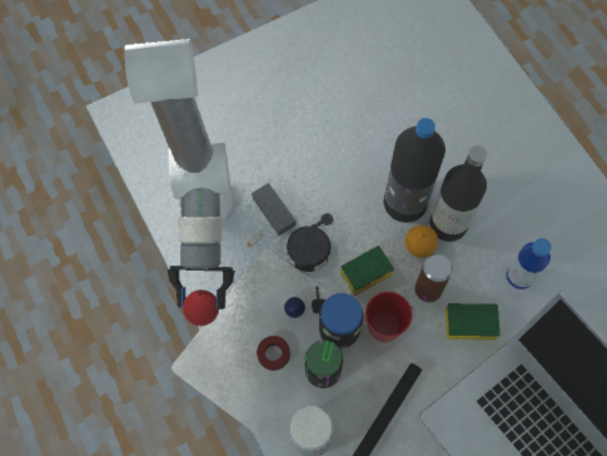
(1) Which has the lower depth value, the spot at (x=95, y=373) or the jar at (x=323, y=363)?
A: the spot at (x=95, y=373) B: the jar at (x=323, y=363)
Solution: B
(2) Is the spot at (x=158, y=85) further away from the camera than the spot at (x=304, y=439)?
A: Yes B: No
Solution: B
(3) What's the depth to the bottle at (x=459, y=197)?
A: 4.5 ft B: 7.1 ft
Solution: A
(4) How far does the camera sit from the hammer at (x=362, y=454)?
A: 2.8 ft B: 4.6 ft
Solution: B
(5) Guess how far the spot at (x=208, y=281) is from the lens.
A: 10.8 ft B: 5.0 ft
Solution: B
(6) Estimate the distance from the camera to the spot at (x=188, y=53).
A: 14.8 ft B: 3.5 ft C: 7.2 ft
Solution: B
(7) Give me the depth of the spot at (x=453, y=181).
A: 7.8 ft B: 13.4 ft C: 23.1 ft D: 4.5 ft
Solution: D
